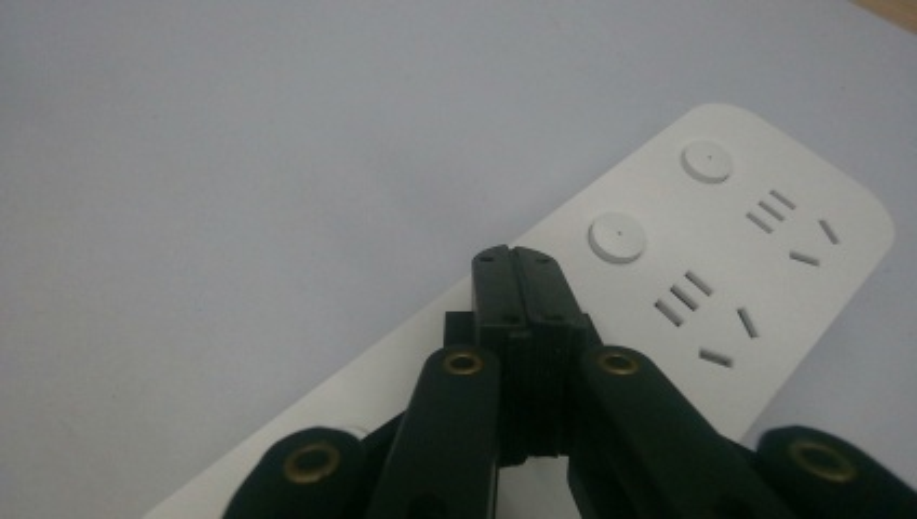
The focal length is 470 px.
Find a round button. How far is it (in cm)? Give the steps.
Position in the image: (615, 232)
Endpoints: (589, 237), (645, 237)
Size in the image = 645 − 589 = 56 px
Actual size ≈ 1.5 cm
Depth = focal length × actual size / size in the image = 470 × 1.5 / 56 = 12.6 cm
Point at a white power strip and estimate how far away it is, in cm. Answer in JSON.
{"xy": [716, 245], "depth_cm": 12.3}
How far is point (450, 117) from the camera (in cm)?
18.4
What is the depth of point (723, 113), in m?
0.15
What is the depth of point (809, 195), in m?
0.13
